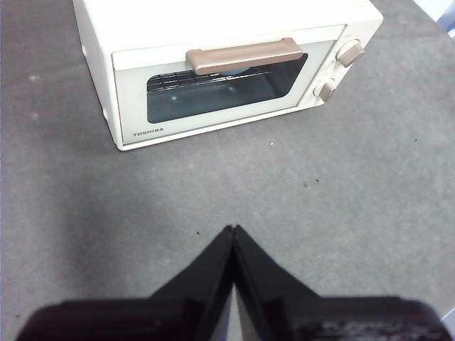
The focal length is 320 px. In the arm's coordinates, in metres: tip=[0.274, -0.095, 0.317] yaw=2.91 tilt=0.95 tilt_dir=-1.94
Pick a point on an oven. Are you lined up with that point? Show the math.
Oven: pixel (214, 67)
Where the gripper would land if lowered straight down: (183, 339)
Error right in the picture ≈ -0.001 m
Error up in the picture ≈ 0.230 m
Picture right, in the arm's axes = (cos(yaw), sin(yaw)) = (cos(2.91), sin(2.91)) = (-0.973, 0.230)
Picture up, in the arm's axes = (-sin(yaw), cos(yaw)) = (-0.230, -0.973)
Move = error right * picture right + error up * picture up = -0.001 * (-0.973, 0.230) + 0.230 * (-0.230, -0.973) = (-0.052, -0.224) m
Target = tip + move = (0.274, -0.095) + (-0.052, -0.224) = (0.222, -0.319) m
Length of the move = sqrt((-0.052)^2 + (-0.224)^2) = 0.230 m
Lined up (within 0.02 m)? 0.230 >= 0.02, so no
